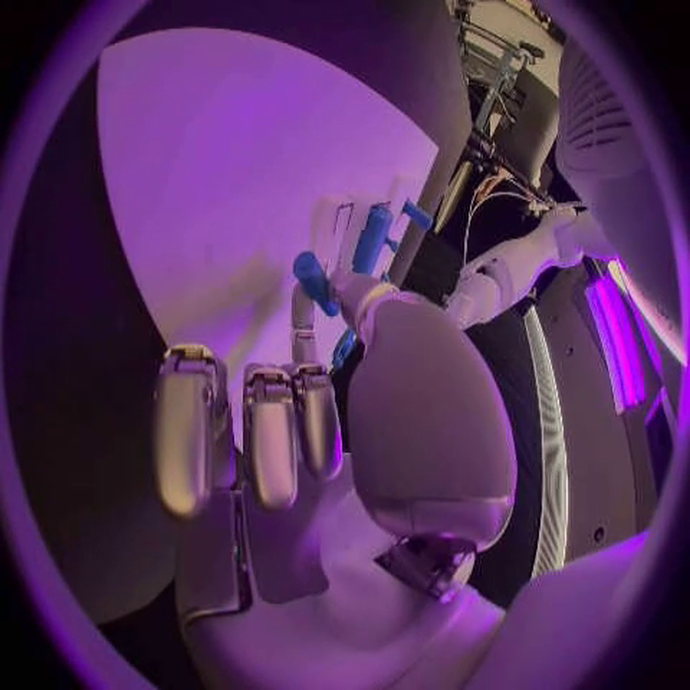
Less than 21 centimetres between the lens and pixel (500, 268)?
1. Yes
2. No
2
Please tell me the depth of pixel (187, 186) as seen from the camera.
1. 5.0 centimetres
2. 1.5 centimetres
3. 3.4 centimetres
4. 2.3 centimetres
1
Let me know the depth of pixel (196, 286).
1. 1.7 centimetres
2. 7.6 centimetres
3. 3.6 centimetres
2
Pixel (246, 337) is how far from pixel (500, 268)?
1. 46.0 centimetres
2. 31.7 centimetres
1
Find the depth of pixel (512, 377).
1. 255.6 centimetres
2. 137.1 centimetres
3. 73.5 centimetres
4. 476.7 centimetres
2
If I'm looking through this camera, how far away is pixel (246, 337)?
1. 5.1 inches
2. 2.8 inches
1
